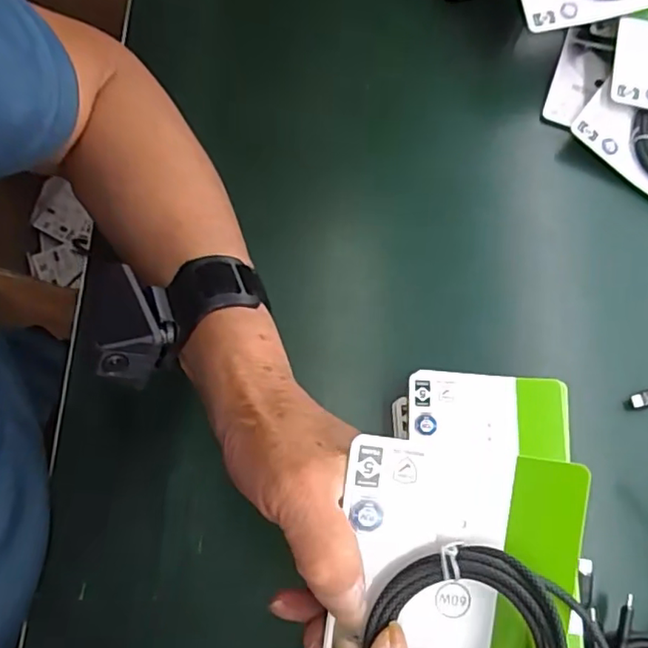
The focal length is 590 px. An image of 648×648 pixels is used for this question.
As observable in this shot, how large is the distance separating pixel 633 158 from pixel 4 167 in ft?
1.388

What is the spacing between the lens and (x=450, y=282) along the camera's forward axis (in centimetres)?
45.6

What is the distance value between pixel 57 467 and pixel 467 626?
253mm

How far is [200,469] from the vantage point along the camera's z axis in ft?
1.201

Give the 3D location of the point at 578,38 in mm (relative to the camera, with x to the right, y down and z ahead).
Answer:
(203, -222, 477)

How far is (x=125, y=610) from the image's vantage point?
1.117 ft

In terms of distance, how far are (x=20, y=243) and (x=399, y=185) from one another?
0.765 metres

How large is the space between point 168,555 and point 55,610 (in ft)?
0.216

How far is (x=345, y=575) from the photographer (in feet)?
0.696

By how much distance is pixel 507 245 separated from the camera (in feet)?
1.472

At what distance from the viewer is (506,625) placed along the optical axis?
227 millimetres

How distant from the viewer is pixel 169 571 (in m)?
0.350

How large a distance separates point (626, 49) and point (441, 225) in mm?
187

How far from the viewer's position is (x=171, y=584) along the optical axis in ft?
1.140

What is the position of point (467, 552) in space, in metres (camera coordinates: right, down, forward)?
(0.058, 0.092, 0.224)

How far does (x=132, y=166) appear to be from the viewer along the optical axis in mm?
339

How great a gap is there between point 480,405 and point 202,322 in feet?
0.593

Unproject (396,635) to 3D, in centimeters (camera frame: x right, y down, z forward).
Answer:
(2.8, 12.1, 21.5)
